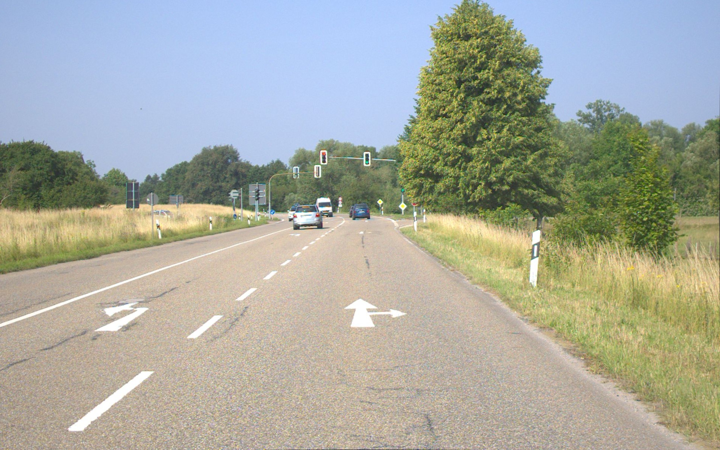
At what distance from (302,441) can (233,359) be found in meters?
4.46

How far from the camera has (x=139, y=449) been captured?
26.2 feet

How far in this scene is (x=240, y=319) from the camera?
16.9 m

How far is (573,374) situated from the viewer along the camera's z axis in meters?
11.4

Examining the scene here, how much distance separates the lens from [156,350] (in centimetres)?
1337

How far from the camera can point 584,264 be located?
24.9m

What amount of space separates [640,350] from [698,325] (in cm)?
441

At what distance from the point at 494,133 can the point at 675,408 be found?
6692 cm

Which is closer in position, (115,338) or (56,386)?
(56,386)

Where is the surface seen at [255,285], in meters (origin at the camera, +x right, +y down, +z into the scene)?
(-1.92, 1.21, 24.03)

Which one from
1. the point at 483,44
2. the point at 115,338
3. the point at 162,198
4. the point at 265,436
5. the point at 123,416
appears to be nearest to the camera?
the point at 265,436

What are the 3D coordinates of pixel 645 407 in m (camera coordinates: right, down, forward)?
(2.16, 1.39, 9.64)

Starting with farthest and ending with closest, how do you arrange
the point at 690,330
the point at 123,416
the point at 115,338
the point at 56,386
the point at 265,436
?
1. the point at 690,330
2. the point at 115,338
3. the point at 56,386
4. the point at 123,416
5. the point at 265,436

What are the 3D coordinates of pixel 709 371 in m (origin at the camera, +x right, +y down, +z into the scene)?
(3.08, 1.31, 11.23)

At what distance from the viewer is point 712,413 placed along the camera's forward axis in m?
8.74

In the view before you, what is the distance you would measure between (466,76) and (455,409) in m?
68.1

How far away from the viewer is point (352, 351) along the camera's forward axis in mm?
13177

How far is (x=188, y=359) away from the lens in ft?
40.8

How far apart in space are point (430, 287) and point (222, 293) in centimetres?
367

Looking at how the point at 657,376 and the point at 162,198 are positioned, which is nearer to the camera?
the point at 657,376

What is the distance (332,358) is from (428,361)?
3.11 ft

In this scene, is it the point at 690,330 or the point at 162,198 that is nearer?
the point at 690,330

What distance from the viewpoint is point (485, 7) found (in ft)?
257
